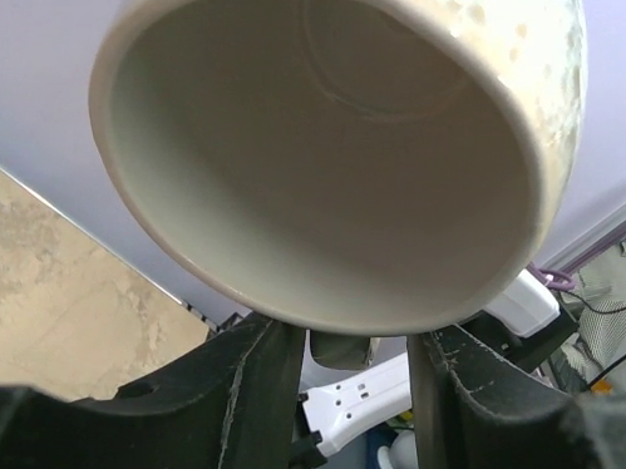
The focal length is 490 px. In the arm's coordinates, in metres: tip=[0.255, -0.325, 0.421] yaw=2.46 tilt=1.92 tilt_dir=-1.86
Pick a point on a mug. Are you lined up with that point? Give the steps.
Mug: pixel (336, 90)
Spot straight below the gripper: below the image
Gap right in the image ≈ -0.046 m
Gap up in the image ≈ 0.009 m
Image right, in the arm's axes = (cos(yaw), sin(yaw)) = (cos(2.46), sin(2.46)) = (-0.777, 0.630)
Image up, in the arm's axes = (-sin(yaw), cos(yaw)) = (-0.630, -0.777)
Move = gap right · image right + gap up · image up = -0.046 · (-0.777, 0.630) + 0.009 · (-0.630, -0.777) = (0.030, -0.036) m
Goal = tip + move = (0.255, -0.325) + (0.030, -0.036) = (0.285, -0.361) m
Distance to move = √(0.030² + (-0.036)²) = 0.047 m
Lined up (within 0.02 m)? 0.047 ≥ 0.02, so no
